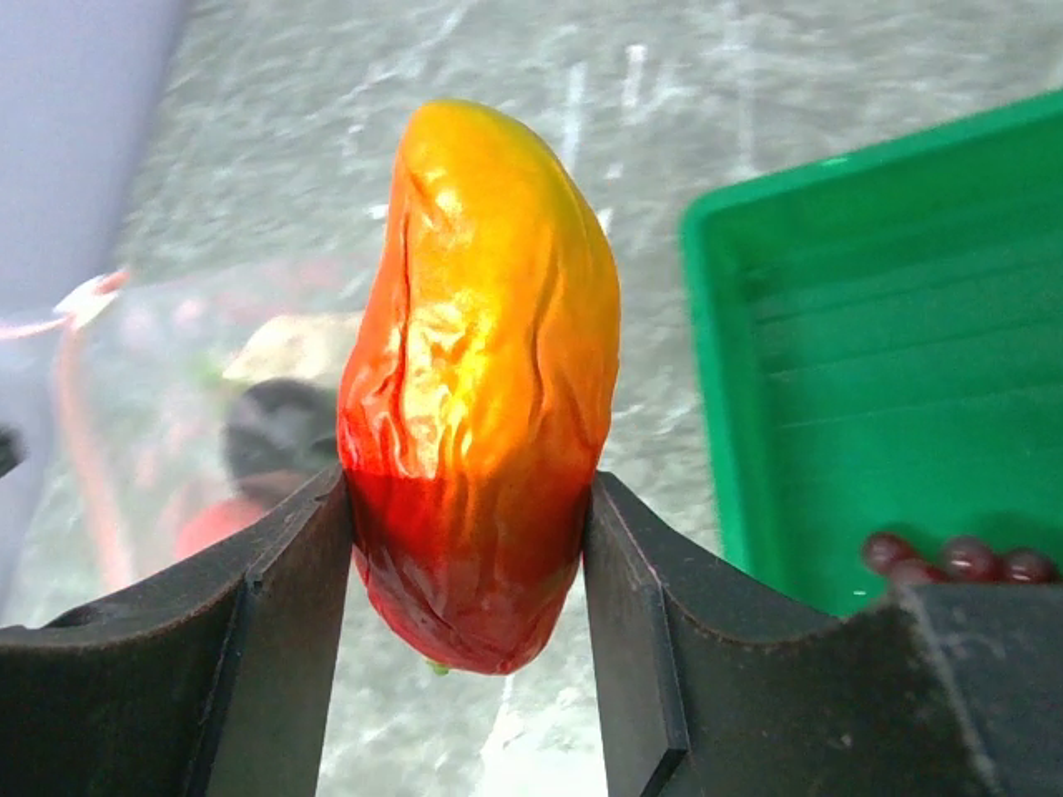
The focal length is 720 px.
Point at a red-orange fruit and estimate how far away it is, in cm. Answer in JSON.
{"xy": [482, 366], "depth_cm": 11.7}
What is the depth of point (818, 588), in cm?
33.1
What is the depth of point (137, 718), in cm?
5.6
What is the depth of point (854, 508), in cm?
33.0
